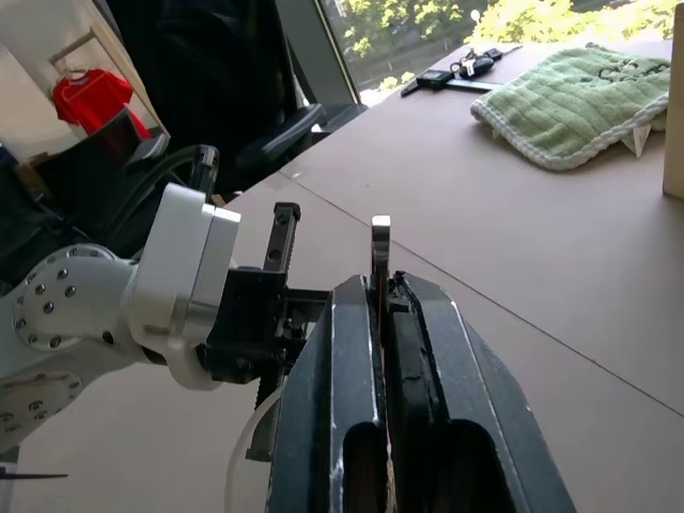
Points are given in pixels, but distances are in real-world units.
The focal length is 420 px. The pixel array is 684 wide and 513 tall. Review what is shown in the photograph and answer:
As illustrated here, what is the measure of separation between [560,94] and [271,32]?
623 mm

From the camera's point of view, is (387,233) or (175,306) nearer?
(387,233)

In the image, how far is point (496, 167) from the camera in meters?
0.410

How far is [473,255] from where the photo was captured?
331 millimetres

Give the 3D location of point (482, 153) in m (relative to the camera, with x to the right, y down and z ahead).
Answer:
(0.151, -0.109, 0.436)

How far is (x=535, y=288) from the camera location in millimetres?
289

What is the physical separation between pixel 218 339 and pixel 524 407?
0.133 meters

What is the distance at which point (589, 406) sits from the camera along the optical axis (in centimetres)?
22.3

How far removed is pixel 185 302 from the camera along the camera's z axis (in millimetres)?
151

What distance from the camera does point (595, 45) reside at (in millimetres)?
442

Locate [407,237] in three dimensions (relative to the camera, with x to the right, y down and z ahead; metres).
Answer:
(0.064, -0.019, 0.377)

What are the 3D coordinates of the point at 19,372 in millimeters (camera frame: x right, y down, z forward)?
(-140, 50, 187)

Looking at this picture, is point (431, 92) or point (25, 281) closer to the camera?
point (25, 281)

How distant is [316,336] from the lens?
73 mm

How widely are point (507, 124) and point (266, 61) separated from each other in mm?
581

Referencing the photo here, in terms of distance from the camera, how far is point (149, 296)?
0.150m

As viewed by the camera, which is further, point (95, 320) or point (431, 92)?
point (431, 92)

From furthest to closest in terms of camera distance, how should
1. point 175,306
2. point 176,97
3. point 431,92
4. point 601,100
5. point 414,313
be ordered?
point 176,97 → point 431,92 → point 601,100 → point 175,306 → point 414,313

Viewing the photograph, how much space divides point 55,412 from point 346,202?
331mm

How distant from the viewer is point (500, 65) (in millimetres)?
571

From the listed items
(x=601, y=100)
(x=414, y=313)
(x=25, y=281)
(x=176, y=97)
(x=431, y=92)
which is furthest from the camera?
(x=176, y=97)

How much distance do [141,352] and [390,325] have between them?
0.473ft

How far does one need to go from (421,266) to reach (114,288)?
0.231 meters
